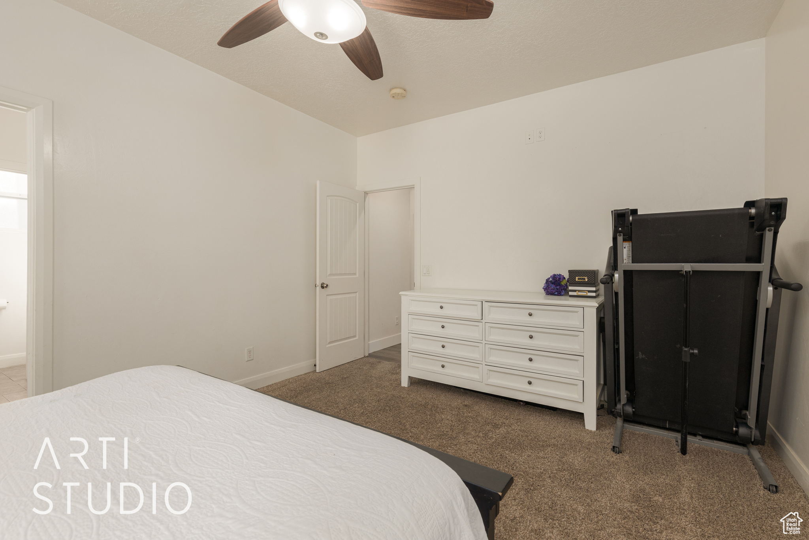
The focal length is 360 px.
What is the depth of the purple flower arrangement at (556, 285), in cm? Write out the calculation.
Edges: (543, 286), (567, 286)
Real size ~ 20.2 cm
Size in the image = 567 - 543 = 24 px
Distance = focal length * real size / size in the image = 360 * 20.2 / 24 = 303.0 cm
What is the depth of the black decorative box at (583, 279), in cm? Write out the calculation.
Edges: (567, 279), (599, 279)
Real size ~ 24.4 cm
Size in the image = 599 - 567 = 32 px
Distance = focal length * real size / size in the image = 360 * 24.4 / 32 = 274.5 cm
